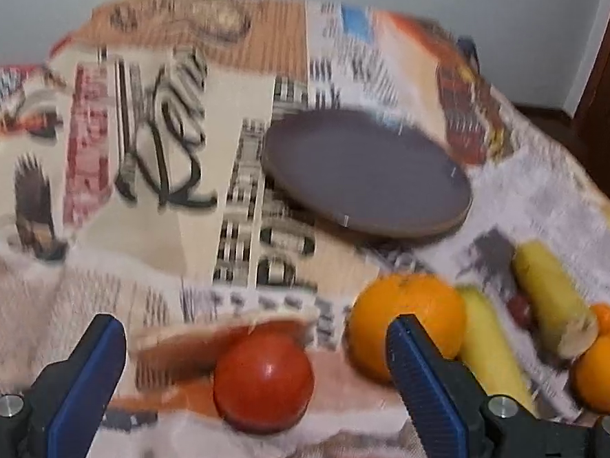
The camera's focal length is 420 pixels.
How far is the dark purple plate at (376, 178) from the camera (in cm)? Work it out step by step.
True span ≈ 18.8 cm
Edges: (264, 140), (469, 206)
Span in pixels = √((469 − 264)² + (206 − 140)²) = 215 px
Distance from the camera = focal length × true span / span in pixels = 420 × 18.8 / 215 = 36.7 cm
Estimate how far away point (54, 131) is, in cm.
35.0
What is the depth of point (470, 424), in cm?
6.6
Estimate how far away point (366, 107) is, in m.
0.49
